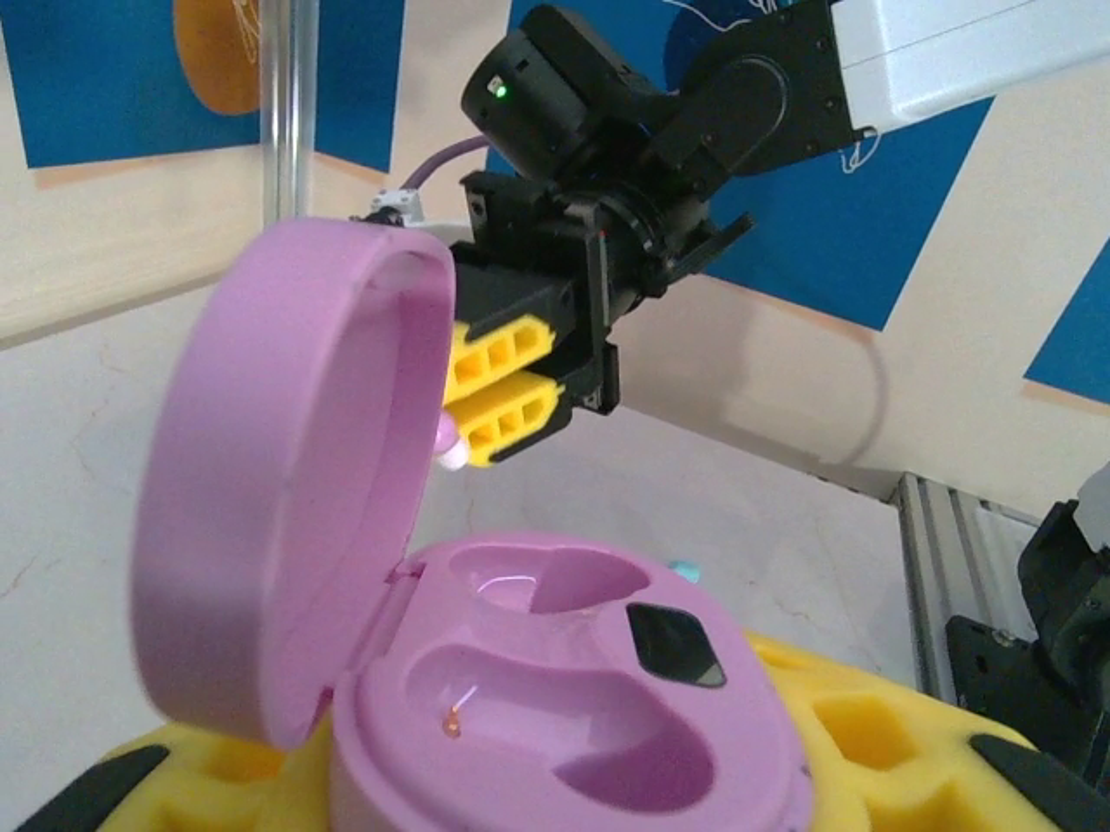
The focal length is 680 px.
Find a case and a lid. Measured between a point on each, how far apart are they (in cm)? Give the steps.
Case: pixel (538, 683), depth: about 6.7 cm
Lid: pixel (290, 458), depth: about 6.1 cm
Difference in the image plane: about 3.2 cm
Depth difference = 6.7 - 6.1 = 0.6 cm
Total distance = sqrt(difference in the image plane^2 + depth difference^2) = sqrt(3.2^2 + 0.6^2) = 3.3 cm
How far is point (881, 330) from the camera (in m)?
0.63
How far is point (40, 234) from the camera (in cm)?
55.0
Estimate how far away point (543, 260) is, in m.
0.25
